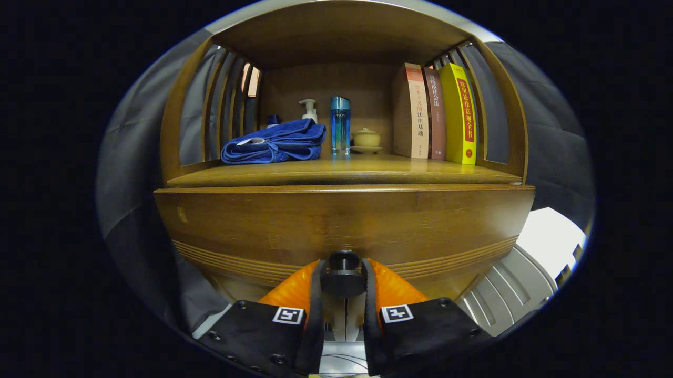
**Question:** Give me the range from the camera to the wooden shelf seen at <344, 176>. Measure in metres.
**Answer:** 0.150 metres

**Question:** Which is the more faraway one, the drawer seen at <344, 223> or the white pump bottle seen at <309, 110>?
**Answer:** the white pump bottle

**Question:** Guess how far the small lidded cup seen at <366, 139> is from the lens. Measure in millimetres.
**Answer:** 407 millimetres

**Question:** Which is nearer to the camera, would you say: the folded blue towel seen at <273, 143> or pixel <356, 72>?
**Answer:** the folded blue towel seen at <273, 143>

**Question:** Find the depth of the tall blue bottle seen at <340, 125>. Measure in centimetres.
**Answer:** 41.7 centimetres

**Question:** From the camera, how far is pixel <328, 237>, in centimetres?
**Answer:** 14.4 centimetres

